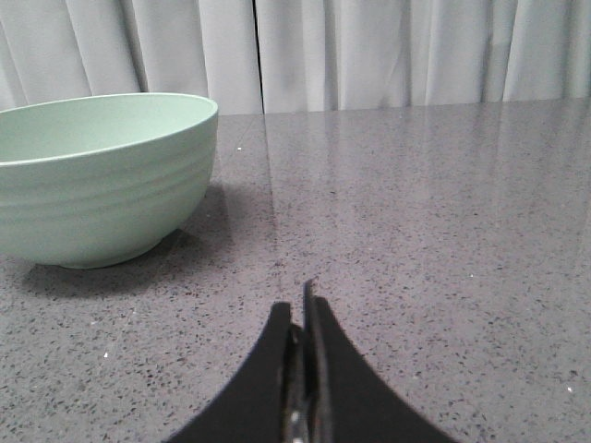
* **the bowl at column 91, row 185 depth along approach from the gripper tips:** 14.0 centimeters
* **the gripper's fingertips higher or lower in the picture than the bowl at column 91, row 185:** lower
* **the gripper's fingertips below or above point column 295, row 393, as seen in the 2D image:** above
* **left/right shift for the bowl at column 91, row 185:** left: 11.4 centimeters
